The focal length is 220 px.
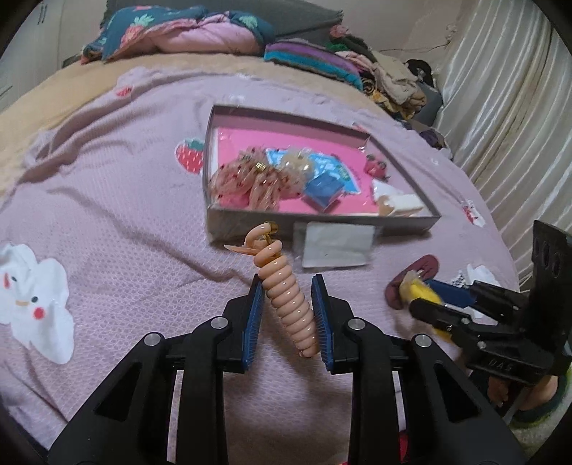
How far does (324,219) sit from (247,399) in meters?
0.151

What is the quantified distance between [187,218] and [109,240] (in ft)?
0.252

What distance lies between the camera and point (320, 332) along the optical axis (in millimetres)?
86

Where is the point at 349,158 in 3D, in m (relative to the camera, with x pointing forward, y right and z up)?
(0.361, 0.110, 0.128)

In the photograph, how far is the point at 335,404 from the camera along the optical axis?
123 mm

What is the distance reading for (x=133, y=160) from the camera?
212 millimetres

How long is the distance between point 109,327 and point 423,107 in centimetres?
224.6

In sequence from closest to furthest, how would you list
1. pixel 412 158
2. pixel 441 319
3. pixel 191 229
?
pixel 441 319 < pixel 191 229 < pixel 412 158

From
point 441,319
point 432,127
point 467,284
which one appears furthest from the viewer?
point 432,127

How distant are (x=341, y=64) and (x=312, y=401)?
1422 millimetres

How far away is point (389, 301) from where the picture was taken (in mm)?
196

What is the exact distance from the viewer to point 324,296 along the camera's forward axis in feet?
0.328

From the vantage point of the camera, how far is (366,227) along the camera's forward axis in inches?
7.87

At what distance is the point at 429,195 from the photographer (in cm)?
38.1

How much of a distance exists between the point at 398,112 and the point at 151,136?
1943 millimetres

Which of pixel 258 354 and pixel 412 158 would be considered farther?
pixel 412 158

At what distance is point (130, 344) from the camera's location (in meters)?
0.110

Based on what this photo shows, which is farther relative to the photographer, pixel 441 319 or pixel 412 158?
pixel 412 158

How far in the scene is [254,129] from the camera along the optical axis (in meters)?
0.329

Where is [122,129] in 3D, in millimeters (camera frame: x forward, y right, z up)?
(233, -239, 148)

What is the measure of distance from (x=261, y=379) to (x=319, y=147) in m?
0.337

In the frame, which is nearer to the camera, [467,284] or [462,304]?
[462,304]

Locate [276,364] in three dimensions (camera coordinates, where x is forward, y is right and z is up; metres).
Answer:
(0.135, -0.007, -0.091)
